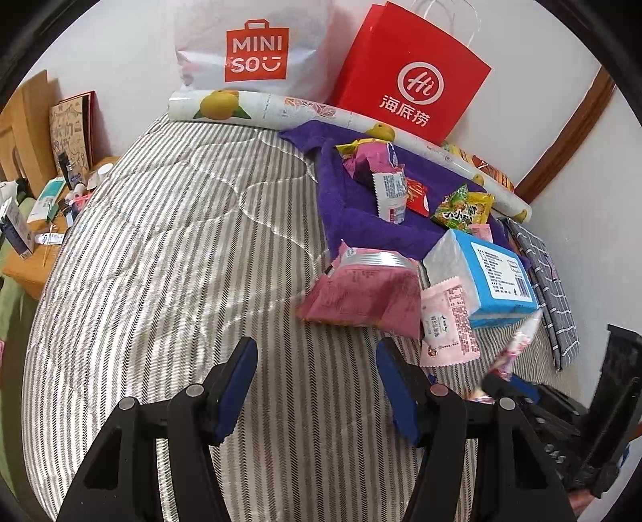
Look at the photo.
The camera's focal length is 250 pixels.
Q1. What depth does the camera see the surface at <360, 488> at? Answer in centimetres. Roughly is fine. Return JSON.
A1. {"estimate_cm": 12}

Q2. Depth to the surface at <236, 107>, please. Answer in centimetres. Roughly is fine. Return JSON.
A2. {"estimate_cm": 27}

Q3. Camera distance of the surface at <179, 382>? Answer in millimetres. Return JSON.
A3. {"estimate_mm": 128}

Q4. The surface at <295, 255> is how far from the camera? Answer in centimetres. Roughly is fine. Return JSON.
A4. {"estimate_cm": 21}

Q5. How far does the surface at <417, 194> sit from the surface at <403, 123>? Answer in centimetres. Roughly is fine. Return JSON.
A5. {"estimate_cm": 18}

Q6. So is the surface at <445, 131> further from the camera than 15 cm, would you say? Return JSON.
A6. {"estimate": true}

